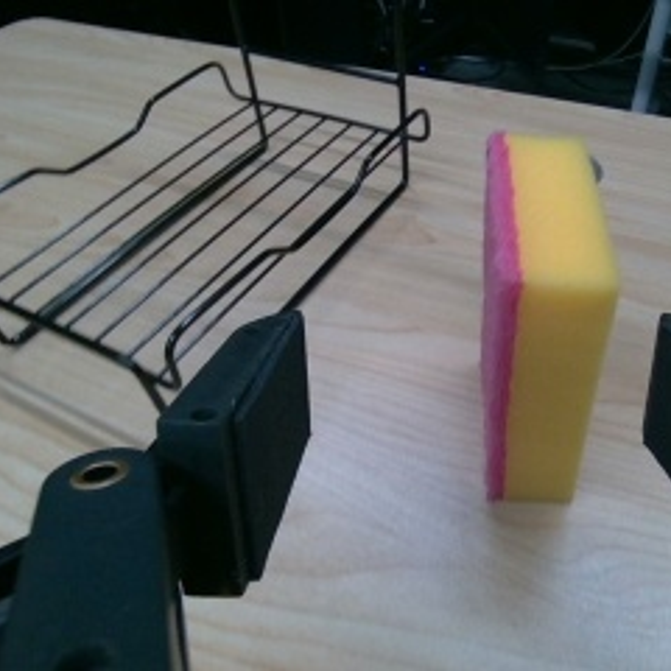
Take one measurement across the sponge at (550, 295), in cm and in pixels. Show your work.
Actual span ≈ 12.0 cm
Endpoints: (545, 498), (555, 138)
Apparent span = √((555 − 545)² + (498 − 138)²) = 360 px
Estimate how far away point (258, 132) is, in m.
0.414
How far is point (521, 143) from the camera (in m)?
0.182
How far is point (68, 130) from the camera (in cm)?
43.1
